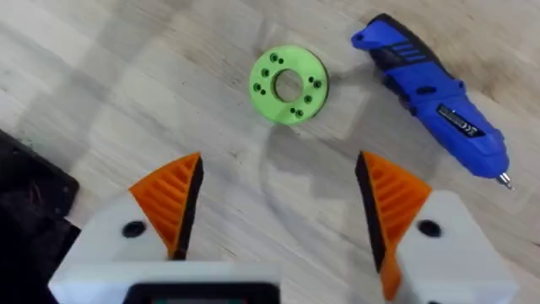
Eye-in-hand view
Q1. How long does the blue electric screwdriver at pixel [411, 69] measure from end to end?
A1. At full length, the blue electric screwdriver at pixel [411, 69] measures close to 20.0 cm.

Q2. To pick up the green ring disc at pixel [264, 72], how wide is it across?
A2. To fit around the green ring disc at pixel [264, 72], the fingers should spread 8.9 cm.

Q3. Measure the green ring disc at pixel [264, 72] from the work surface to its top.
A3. The green ring disc at pixel [264, 72] stands 2.2 cm high.

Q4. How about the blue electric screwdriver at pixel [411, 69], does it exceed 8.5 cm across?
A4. No

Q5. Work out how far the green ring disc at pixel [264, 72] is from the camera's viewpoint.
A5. The camera is separated from the green ring disc at pixel [264, 72] by 35.7 cm.

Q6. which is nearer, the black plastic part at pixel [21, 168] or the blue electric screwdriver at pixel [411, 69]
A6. Of the black plastic part at pixel [21, 168] and the blue electric screwdriver at pixel [411, 69], the lower depth value goes to the blue electric screwdriver.

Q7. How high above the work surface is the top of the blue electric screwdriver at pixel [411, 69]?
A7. The top of the blue electric screwdriver at pixel [411, 69] is 4.2 cm above the work surface.

